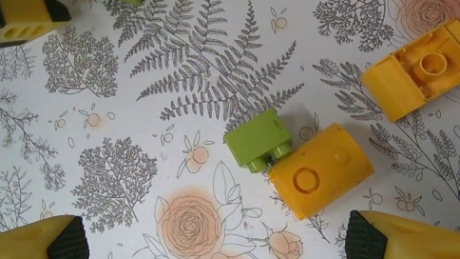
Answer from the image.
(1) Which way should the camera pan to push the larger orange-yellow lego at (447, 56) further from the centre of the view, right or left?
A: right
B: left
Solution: B
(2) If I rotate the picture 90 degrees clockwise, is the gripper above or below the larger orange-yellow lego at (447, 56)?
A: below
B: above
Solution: B
